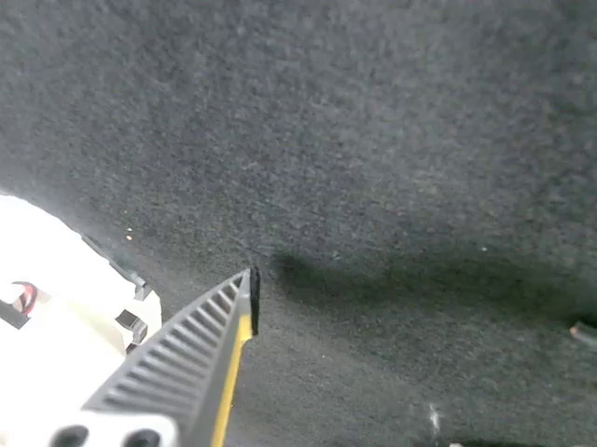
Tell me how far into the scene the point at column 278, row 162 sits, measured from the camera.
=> 11.2 centimetres
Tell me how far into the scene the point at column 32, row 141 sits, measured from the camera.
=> 15.6 centimetres
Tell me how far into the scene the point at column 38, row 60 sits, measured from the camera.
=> 12.6 centimetres
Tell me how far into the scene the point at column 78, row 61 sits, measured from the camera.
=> 11.9 centimetres
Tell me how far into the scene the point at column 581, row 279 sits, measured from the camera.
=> 9.7 centimetres
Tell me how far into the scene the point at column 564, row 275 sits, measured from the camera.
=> 9.8 centimetres
